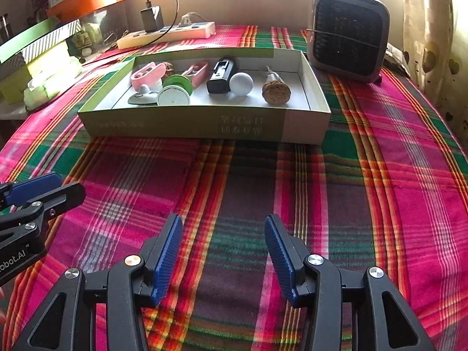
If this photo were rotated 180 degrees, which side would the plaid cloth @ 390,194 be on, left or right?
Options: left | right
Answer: left
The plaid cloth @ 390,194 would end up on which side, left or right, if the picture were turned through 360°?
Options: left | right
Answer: right
